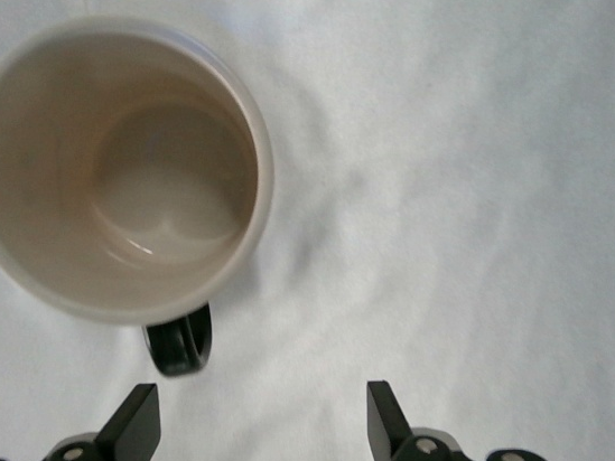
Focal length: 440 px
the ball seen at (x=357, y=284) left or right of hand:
not in the image
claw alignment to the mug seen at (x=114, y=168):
7.5cm left; 8.7cm up
